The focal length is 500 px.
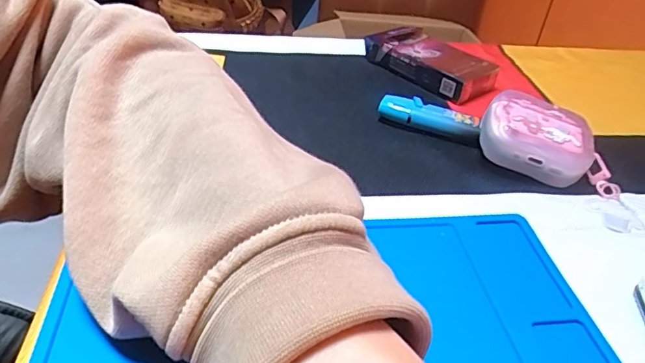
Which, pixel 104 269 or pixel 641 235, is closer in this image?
pixel 104 269

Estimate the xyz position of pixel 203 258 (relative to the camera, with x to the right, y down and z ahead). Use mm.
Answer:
(-36, 23, 152)

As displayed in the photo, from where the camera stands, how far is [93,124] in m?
0.218

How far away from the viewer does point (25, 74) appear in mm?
261

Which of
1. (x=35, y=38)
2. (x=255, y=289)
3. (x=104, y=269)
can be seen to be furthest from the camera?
(x=35, y=38)

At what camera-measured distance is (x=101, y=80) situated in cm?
23.1

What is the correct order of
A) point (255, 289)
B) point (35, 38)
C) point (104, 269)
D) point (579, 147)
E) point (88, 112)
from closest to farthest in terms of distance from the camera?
1. point (255, 289)
2. point (104, 269)
3. point (88, 112)
4. point (35, 38)
5. point (579, 147)

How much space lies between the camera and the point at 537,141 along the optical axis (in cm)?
29.0

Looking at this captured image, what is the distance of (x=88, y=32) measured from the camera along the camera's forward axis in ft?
0.852

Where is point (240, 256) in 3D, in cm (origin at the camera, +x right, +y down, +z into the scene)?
(-2.5, 2.3, 15.4)

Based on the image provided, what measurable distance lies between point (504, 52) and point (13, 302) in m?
0.493

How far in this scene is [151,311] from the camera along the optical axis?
0.497ft

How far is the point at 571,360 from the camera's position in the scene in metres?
0.206

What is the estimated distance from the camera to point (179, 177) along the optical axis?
8.16 inches

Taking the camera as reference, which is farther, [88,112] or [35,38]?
[35,38]

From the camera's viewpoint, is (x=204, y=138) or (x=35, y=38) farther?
(x=35, y=38)

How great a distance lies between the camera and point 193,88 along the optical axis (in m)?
0.239

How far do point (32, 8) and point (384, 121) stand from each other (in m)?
0.220

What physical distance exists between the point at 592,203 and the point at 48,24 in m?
0.322

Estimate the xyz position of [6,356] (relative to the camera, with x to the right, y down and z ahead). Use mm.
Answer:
(-260, 144, 411)

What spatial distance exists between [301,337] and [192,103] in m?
0.133

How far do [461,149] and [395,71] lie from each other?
0.382 ft

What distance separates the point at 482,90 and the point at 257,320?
30.7 centimetres
